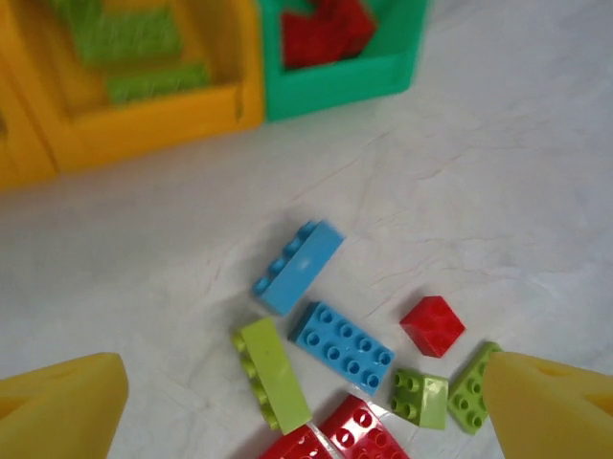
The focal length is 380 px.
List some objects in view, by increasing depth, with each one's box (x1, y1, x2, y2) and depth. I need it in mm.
1. green toy brick: [233, 317, 311, 434], 212 mm
2. blue toy brick: [252, 221, 344, 316], 227 mm
3. red toy brick: [320, 395, 410, 459], 232 mm
4. yellow plastic bin: [0, 0, 264, 171], 233 mm
5. green toy brick: [107, 64, 209, 104], 236 mm
6. green toy brick: [391, 369, 448, 429], 237 mm
7. blue toy brick: [289, 302, 395, 395], 239 mm
8. green toy brick: [73, 8, 183, 66], 240 mm
9. red toy brick: [400, 296, 465, 358], 263 mm
10. green plastic bin: [259, 0, 428, 120], 264 mm
11. red toy brick: [282, 11, 348, 68], 268 mm
12. green toy brick: [448, 341, 502, 434], 270 mm
13. red toy brick: [314, 0, 376, 57], 276 mm

